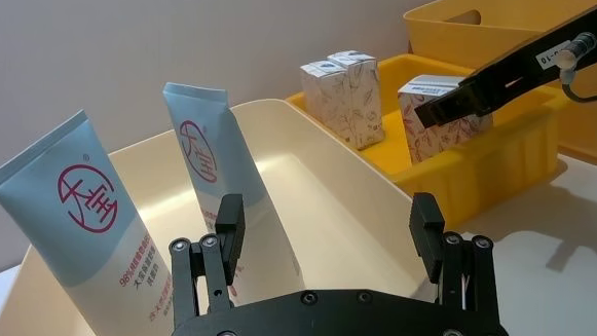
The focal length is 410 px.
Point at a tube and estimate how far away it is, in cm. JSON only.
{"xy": [61, 189], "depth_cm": 19.5}
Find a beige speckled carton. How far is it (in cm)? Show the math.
Pixel: (360, 66)
Endpoints: (349, 51), (377, 140)
Size in pixels = √((377 - 349)² + (140 - 51)²) = 93 px
Physical size ≈ 10.5 cm
Depth = focal length · physical size / size in pixels = 410 · 10.5 / 93 = 46.3 cm
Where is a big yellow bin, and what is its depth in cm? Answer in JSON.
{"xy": [492, 166], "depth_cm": 31.2}
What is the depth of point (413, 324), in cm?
11.2
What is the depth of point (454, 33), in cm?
42.5
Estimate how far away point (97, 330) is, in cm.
21.0
